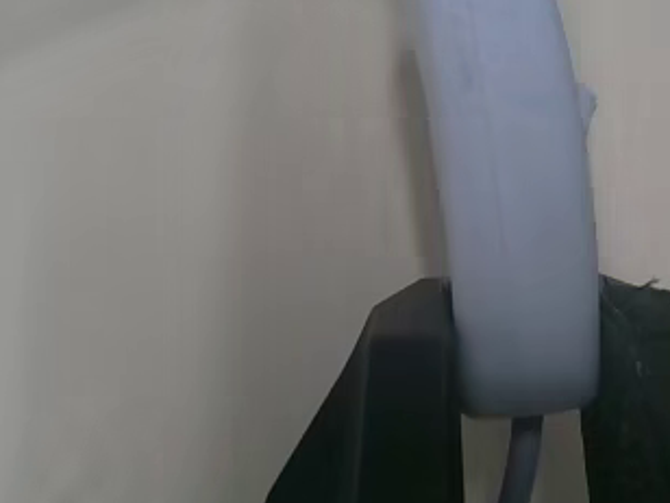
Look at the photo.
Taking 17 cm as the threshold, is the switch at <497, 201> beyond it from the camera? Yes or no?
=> no
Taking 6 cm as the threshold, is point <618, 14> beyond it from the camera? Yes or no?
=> yes
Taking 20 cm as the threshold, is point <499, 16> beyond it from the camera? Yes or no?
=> no
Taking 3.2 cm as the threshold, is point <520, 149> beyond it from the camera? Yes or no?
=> yes
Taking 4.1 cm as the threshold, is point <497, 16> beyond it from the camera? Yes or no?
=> yes
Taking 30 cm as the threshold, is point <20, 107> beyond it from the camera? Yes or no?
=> no
